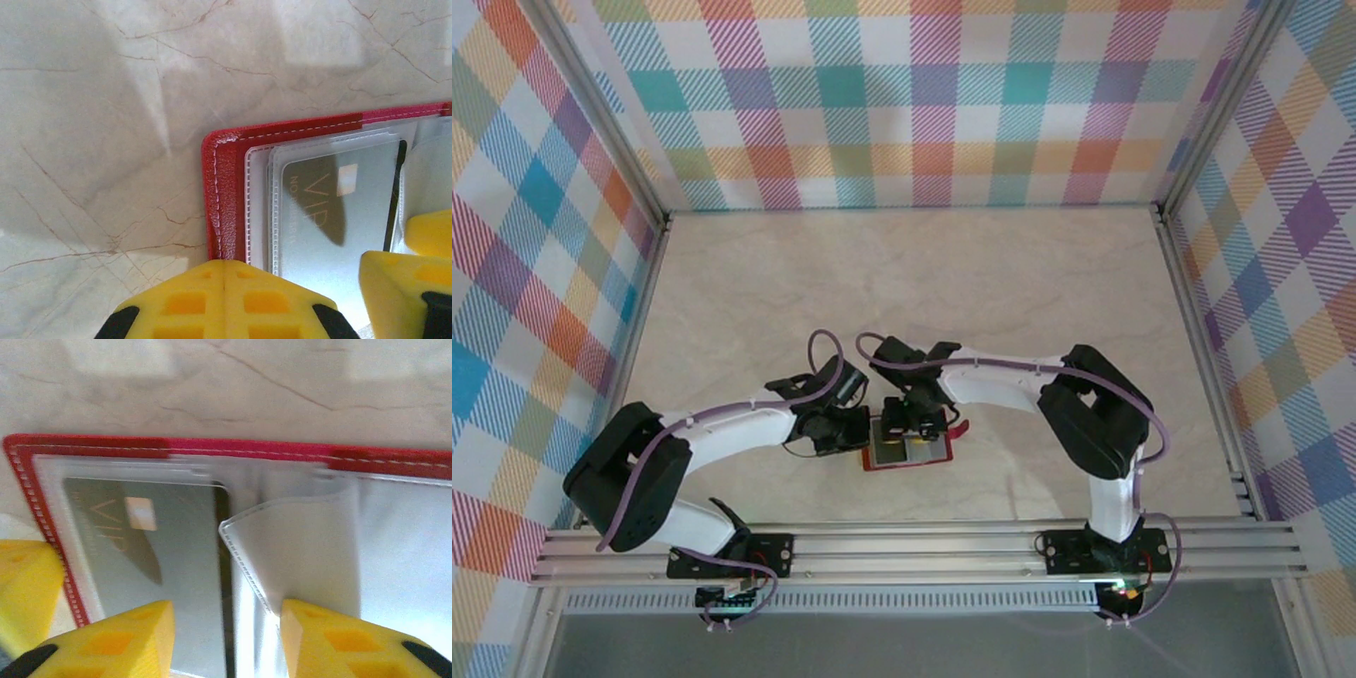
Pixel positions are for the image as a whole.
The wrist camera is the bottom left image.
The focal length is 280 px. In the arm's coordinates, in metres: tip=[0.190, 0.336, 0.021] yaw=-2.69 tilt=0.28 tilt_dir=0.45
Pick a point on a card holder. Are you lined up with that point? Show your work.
Card holder: at (247, 446)
Where the gripper would land: (231, 601)
Gap right in the picture ≈ 0.004 m
Gap up in the picture ≈ 0.055 m
Picture right, in the arm's axes = (cos(yaw), sin(yaw)) = (cos(-2.69), sin(-2.69)) = (-0.900, -0.436)
Picture up, in the arm's axes = (-sin(yaw), cos(yaw)) = (0.436, -0.900)
Move = gap right × picture right + gap up × picture up = 0.004 × (-0.900, -0.436) + 0.055 × (0.436, -0.900) = (0.020, -0.051) m
New position = tip + move = (0.190, 0.336) + (0.020, -0.051) = (0.210, 0.285) m
Length of the move = √(0.020² + (-0.051)²) = 0.055 m
Lined up (within 0.02 m)? 0.055 ≥ 0.02, so no
